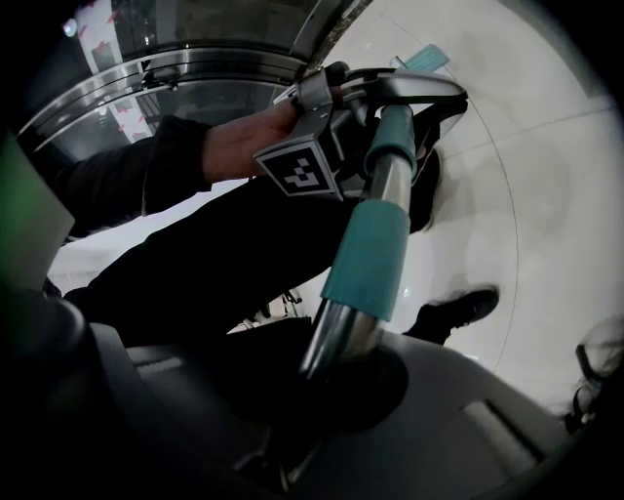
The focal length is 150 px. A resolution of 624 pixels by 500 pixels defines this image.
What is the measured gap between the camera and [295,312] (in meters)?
1.74

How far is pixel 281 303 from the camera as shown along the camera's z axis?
178.6 centimetres

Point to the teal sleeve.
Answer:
(376, 245)
